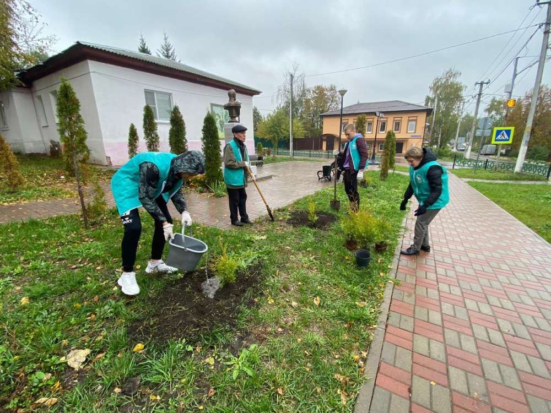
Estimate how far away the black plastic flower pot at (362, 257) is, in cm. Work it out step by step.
Edge pixels: (362, 249), (362, 267)
Actual span ≈ 24.3 cm
Span in the image = 267 - 249 = 18 px
Focal length ≈ 250 px
Distance from the camera = focal length · actual span / span in the image = 250 · 24.3 / 18 = 337.5 cm
